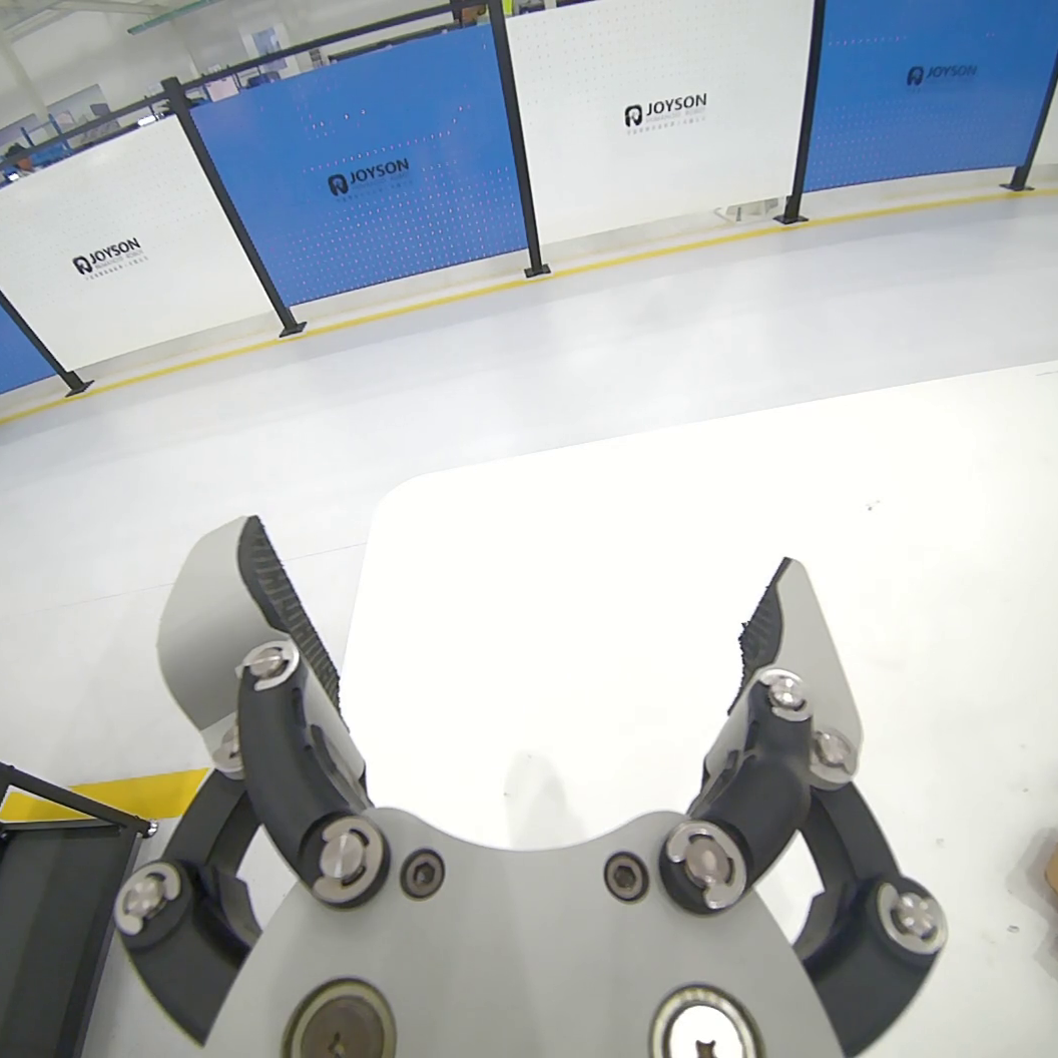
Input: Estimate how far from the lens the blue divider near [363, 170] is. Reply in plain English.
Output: The blue divider near [363, 170] is at a depth of 220.7 cm.
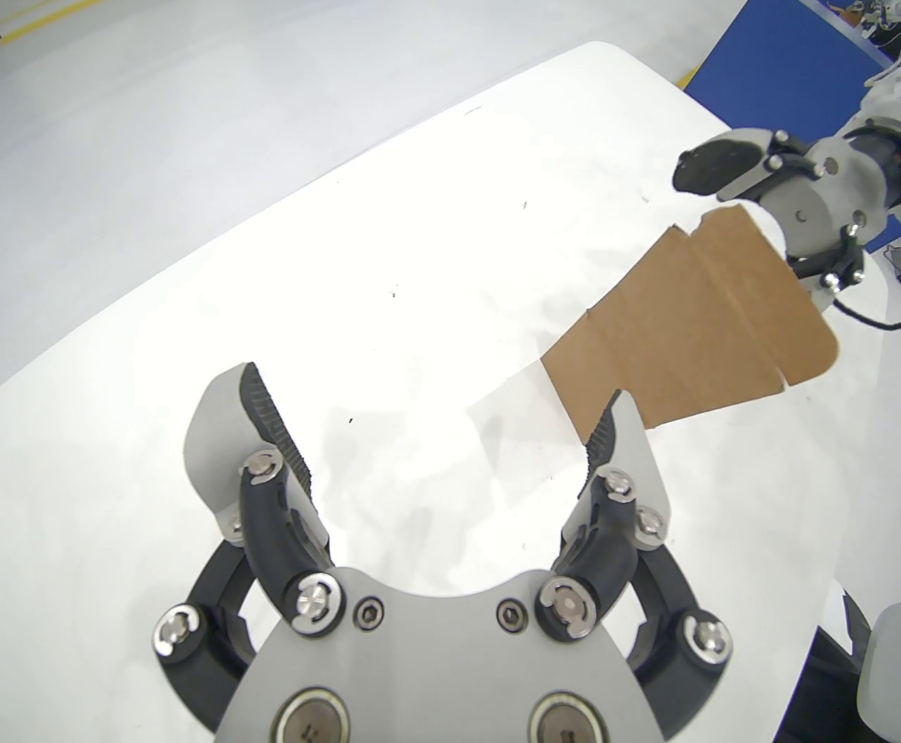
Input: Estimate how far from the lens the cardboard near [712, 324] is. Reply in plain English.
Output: The cardboard near [712, 324] is at a depth of 14.3 cm.
